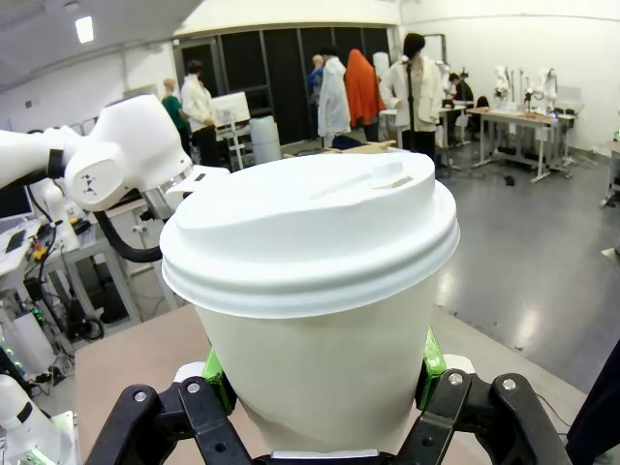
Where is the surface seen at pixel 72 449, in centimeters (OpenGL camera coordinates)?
(-59.5, -52.0, -62.2)

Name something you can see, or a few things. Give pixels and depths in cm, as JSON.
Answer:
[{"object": "lit ceiling lamp", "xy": [84, 29], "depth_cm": 295.7}, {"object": "white side wall", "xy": [505, 44], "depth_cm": 500.5}]

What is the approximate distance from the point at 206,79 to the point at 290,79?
1.682m

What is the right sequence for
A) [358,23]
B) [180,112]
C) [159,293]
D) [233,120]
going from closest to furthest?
[159,293] → [180,112] → [233,120] → [358,23]

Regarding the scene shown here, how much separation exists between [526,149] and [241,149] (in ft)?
14.145

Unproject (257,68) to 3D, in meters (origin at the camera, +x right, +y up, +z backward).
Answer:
(-1.017, 3.272, -6.122)

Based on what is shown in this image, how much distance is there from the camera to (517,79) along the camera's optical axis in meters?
4.876

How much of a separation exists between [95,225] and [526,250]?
3.240m

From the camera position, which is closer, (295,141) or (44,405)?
(44,405)

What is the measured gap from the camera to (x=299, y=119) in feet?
22.668

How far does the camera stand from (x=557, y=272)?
7.138ft

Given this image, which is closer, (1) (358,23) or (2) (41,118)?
(2) (41,118)

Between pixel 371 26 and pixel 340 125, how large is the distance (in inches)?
193.92

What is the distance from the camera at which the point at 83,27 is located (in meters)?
2.886

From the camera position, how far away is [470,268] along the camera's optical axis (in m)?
2.426

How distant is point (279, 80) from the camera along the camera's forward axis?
252.83 inches

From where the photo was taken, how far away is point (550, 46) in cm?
432.1

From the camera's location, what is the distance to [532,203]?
328.1 cm
